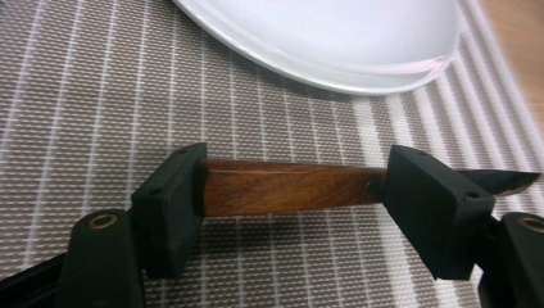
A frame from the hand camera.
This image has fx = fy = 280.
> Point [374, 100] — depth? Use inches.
The photo places point [374, 100] at a depth of 6.0 inches.
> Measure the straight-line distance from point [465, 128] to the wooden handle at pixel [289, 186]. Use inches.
Between point [465, 128] and the wooden handle at pixel [289, 186], the distance is 5.6 inches.
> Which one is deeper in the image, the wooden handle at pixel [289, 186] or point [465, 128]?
Of point [465, 128] and the wooden handle at pixel [289, 186], the one with the larger depth is point [465, 128].
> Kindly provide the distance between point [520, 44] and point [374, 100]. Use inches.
Point [520, 44] and point [374, 100] sit about 7.0 inches from each other.
